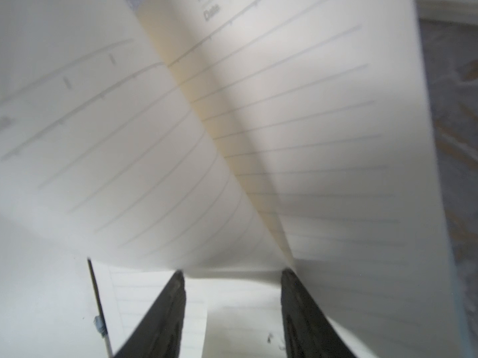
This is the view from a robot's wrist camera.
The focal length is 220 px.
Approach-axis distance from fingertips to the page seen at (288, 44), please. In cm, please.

1.4 centimeters

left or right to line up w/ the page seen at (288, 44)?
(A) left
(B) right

B

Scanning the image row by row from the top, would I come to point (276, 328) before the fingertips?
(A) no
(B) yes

A

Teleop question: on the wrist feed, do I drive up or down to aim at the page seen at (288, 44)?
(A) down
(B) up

B

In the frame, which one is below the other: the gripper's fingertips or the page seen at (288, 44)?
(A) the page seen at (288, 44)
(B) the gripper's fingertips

B

